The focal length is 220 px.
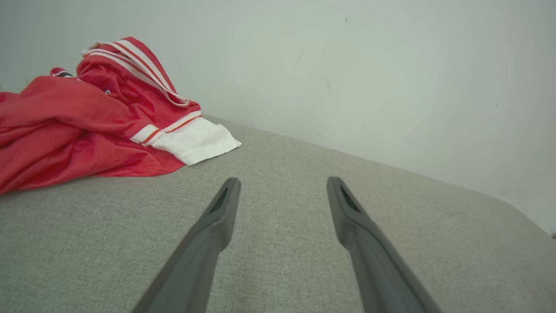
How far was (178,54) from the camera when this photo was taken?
1.791 ft

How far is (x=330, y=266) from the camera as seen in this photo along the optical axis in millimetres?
197

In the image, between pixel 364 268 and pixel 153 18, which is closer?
pixel 364 268

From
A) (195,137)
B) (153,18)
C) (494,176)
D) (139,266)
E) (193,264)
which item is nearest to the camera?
(193,264)

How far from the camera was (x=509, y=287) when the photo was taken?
0.24 m

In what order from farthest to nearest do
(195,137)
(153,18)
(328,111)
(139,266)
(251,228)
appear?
(328,111) → (153,18) → (195,137) → (251,228) → (139,266)

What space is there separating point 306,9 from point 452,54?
415mm

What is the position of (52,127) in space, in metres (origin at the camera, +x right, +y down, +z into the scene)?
(-0.192, -0.024, 0.173)

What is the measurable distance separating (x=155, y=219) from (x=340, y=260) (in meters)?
0.17

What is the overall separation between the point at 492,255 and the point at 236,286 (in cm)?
33.8

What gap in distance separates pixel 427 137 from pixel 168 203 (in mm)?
789

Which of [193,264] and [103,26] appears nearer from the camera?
[193,264]

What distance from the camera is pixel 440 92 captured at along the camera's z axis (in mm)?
621

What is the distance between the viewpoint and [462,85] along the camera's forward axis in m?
0.61

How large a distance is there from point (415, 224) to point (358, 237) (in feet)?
0.87

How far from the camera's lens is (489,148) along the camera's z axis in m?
0.74

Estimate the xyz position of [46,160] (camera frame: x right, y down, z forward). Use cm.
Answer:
(-19.6, 0.3, 17.2)

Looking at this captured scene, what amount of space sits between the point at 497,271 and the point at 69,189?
1.571 ft

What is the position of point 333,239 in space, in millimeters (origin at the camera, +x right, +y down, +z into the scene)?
(57, 85, 223)

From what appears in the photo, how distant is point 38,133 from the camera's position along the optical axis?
0.17m

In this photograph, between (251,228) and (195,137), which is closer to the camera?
(251,228)

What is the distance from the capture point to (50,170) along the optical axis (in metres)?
0.18

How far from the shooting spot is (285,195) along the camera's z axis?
0.26 m
